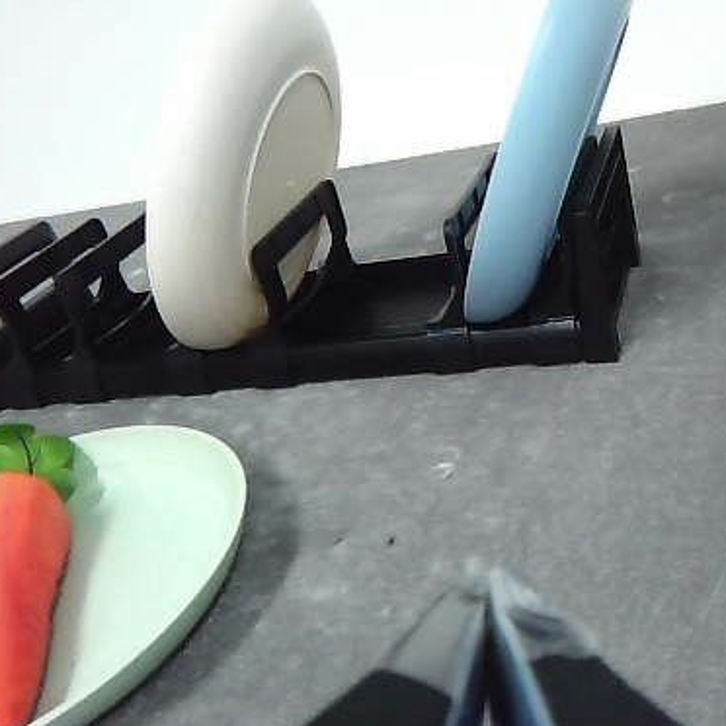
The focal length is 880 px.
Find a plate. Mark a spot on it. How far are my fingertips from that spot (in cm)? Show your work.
Where the fingertips would meet: pixel (489, 588), depth ≈ 13.4 cm
Plate: pixel (559, 100), depth ≈ 33.9 cm
Ahead = object depth - fingertip depth = 33.9 - 13.4 = 20.5 cm
Right of the fingertips ≈ 2.7 cm
Down from the fingertips ≈ -14.8 cm
Distance = √(ahead² + right² + down²) = √(20.5² + 2.7² + (-14.8)²) = 25.4 cm
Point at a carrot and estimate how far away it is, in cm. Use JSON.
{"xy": [12, 537], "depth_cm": 35.0}
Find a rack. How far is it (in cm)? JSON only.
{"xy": [73, 338], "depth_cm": 54.4}
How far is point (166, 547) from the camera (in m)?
0.37
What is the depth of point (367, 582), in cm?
33.2
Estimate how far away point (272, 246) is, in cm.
43.9
